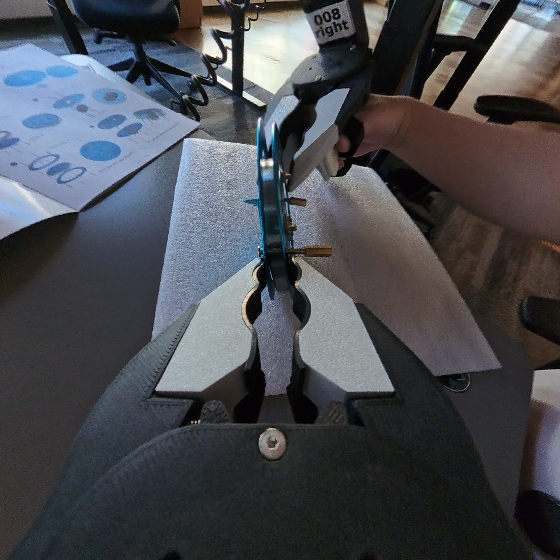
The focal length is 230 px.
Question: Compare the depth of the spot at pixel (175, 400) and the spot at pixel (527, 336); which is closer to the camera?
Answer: the spot at pixel (175, 400)

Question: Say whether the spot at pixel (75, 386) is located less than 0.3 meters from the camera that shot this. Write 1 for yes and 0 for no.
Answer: 1

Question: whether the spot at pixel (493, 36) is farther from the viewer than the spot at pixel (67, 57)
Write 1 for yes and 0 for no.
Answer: 1

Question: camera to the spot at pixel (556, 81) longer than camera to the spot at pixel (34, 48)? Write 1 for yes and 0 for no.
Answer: 1

